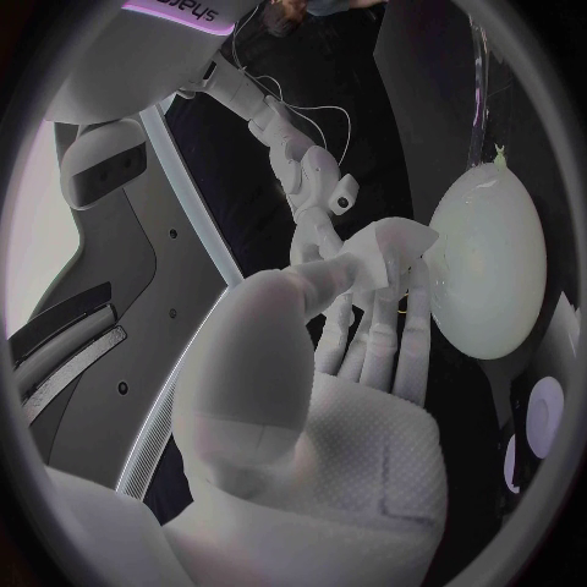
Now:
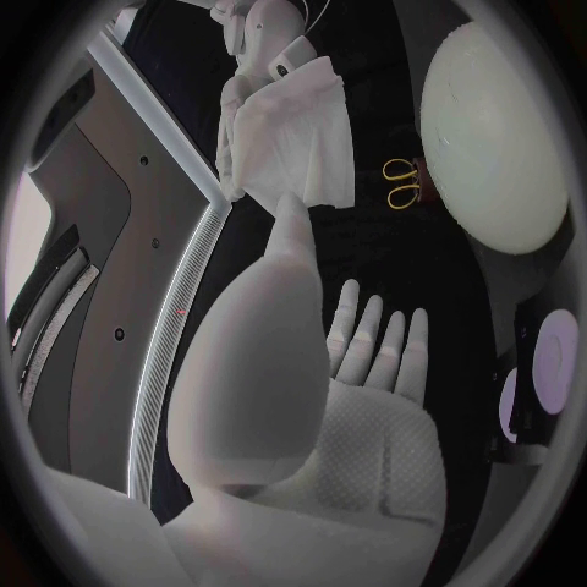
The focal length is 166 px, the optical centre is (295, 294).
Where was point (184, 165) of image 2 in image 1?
[207, 247]
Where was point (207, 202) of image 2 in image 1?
[225, 285]
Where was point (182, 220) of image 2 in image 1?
[200, 298]
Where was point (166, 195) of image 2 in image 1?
[189, 270]
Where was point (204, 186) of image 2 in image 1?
[224, 271]
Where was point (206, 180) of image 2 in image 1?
[226, 265]
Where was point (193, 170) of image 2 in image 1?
[216, 253]
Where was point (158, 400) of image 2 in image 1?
[150, 464]
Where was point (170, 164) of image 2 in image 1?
[195, 243]
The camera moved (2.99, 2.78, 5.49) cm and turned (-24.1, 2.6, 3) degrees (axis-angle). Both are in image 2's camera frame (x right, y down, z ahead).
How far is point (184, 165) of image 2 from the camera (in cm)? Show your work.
Same point in image 1: (207, 247)
Lens distortion: too large to triangulate
Estimated depth ≈ 108.1 cm
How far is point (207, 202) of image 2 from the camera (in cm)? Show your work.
Same point in image 1: (225, 285)
Lens distortion: too large to triangulate
Estimated depth ≈ 135.1 cm
